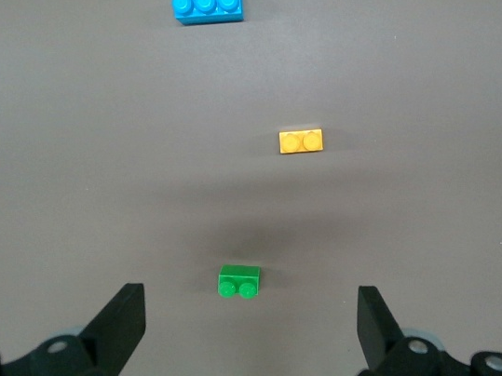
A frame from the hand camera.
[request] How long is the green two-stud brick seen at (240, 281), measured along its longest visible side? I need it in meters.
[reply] The estimated length of the green two-stud brick seen at (240, 281) is 0.064 m.
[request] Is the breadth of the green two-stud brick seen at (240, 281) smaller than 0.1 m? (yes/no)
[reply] yes
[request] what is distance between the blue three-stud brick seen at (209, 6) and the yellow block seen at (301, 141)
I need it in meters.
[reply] distance from the blue three-stud brick seen at (209, 6) to the yellow block is roughly 0.226 m
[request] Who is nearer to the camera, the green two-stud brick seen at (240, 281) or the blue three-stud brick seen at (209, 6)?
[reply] Between the green two-stud brick seen at (240, 281) and the blue three-stud brick seen at (209, 6), the one more in the foreground is the blue three-stud brick.
